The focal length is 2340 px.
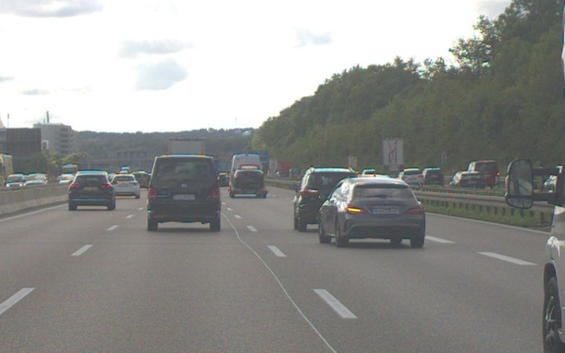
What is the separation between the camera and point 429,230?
46.1 m

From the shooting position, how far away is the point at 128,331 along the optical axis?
21.9 metres

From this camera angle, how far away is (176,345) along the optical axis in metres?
19.9

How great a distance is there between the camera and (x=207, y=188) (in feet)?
189

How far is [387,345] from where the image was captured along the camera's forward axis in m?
20.1

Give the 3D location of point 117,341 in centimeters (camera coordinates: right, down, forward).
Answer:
(-144, 144, 2046)

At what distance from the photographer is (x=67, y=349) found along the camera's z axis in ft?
64.0

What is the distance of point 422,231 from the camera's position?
46.1 m

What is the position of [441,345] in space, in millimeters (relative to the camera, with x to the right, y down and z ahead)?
(1385, 1462, 20462)

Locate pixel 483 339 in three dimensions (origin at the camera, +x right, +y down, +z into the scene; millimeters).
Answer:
(1807, 1461, 21158)

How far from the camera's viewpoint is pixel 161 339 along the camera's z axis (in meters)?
20.9

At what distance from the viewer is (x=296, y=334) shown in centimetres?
2138
